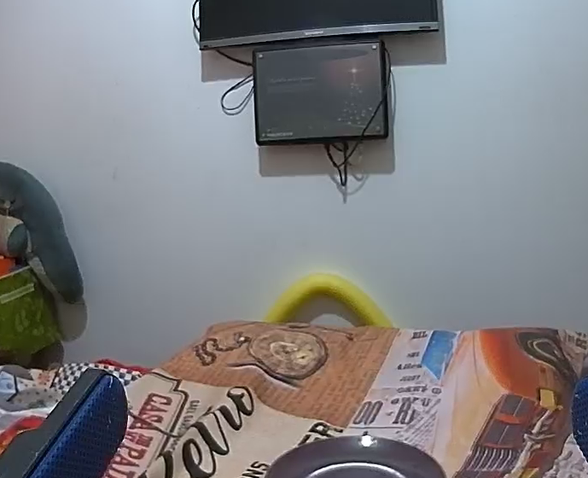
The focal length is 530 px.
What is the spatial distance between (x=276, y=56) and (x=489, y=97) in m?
0.642

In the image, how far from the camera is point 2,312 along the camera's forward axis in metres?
1.537

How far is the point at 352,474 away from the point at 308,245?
1.114m

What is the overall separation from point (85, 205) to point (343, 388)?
1.341 m

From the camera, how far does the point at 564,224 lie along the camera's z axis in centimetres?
146.3

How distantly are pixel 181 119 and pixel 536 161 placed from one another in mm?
1122

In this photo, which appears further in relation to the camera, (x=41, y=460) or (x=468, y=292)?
(x=468, y=292)

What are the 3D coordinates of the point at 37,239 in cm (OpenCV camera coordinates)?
(-88.7, 0.4, 167.5)

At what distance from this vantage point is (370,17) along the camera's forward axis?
142.0 centimetres

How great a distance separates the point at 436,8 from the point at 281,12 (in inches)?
17.99

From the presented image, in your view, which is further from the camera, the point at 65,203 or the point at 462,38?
the point at 65,203

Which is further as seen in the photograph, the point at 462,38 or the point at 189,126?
the point at 189,126

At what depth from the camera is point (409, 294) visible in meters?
1.600

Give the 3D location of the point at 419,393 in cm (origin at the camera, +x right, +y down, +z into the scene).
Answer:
(17.6, 22.2, 71.8)

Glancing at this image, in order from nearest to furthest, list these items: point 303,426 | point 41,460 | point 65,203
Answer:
point 41,460
point 303,426
point 65,203

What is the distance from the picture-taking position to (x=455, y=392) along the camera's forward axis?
0.699 meters

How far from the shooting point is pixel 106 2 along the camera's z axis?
1.656 metres

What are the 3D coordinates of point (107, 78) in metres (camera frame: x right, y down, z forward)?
(-0.657, -0.546, 1.694)

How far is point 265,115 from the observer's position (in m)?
1.522

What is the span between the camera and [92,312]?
184.2 cm

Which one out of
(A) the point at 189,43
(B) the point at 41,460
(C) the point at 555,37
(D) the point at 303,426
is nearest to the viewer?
(B) the point at 41,460

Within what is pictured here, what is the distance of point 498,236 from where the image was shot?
151.4 cm

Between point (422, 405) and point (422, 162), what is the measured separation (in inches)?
38.50
